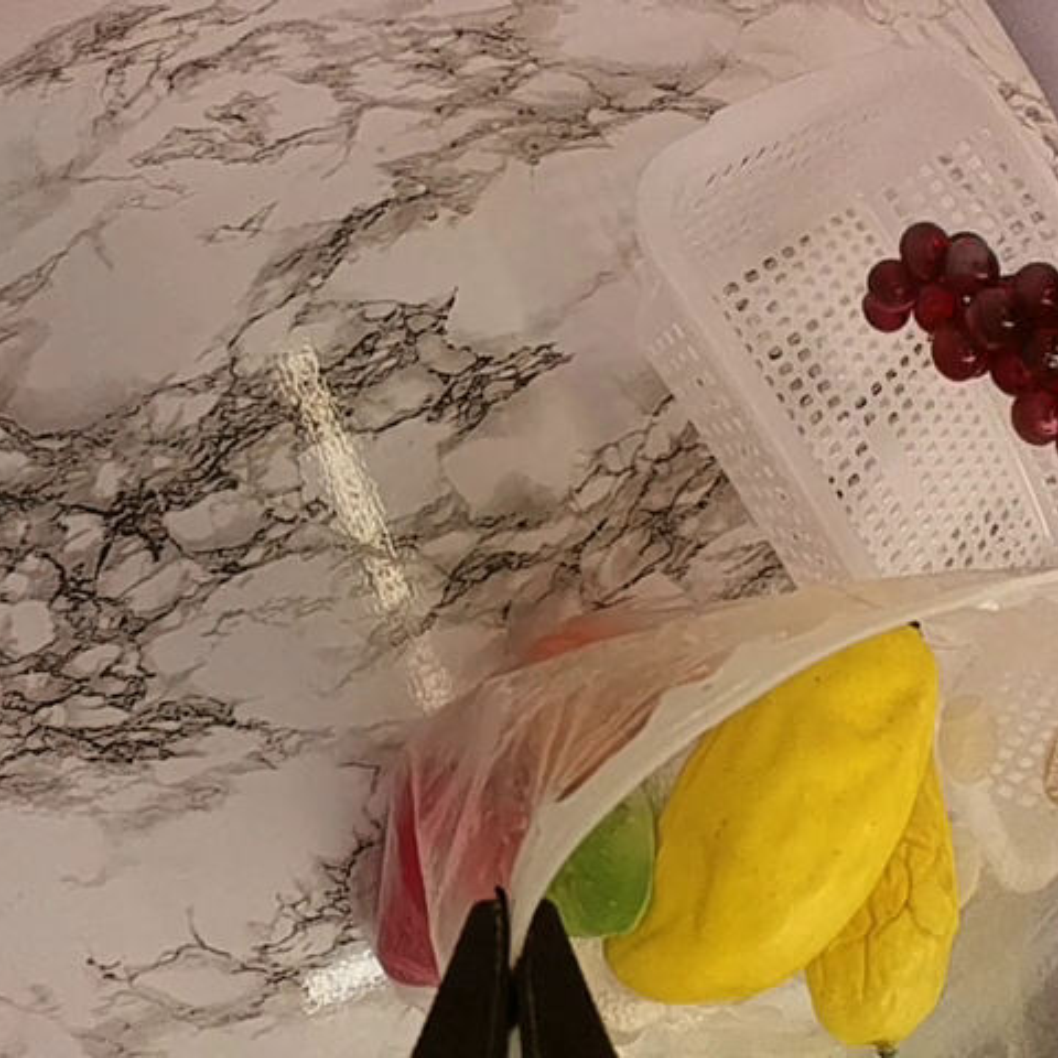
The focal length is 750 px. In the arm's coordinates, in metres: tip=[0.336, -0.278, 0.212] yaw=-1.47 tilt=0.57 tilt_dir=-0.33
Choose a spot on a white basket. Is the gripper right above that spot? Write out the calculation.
White basket: at (878, 468)
Where the gripper would land: (385, 720)
Gap right in the image ≈ 0.251 m
Gap up in the image ≈ 0.110 m
Image right, in the arm's axes = (cos(yaw), sin(yaw)) = (cos(-1.47), sin(-1.47)) = (0.101, -0.995)
Image up, in the arm's axes = (-sin(yaw), cos(yaw)) = (0.995, 0.101)
Move = gap right × image right + gap up × image up = 0.251 × (0.101, -0.995) + 0.110 × (0.995, 0.101) = (0.135, -0.239) m
New position = tip + move = (0.336, -0.278) + (0.135, -0.239) = (0.471, -0.517) m
Length of the move = √(0.135² + (-0.239)²) = 0.274 m
Lined up (within 0.02 m)? 0.274 ≥ 0.02, so no
